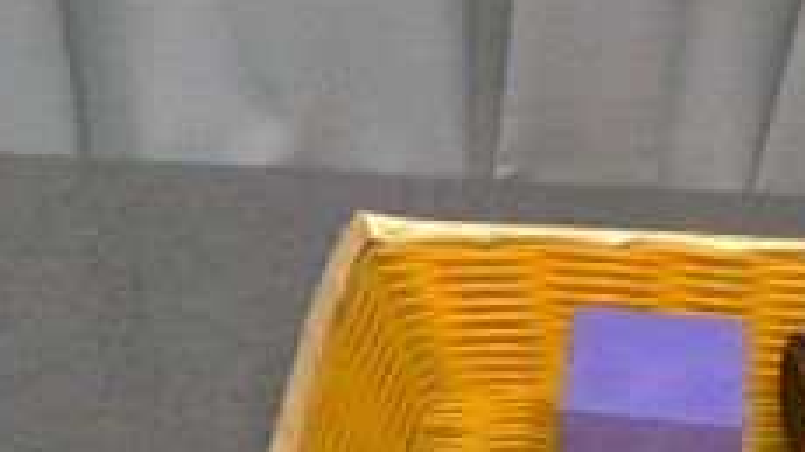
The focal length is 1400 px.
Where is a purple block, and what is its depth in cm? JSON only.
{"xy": [652, 380], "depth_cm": 43.1}
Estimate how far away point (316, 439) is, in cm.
42.0
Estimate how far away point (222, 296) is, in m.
0.58
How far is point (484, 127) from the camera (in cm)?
65.4
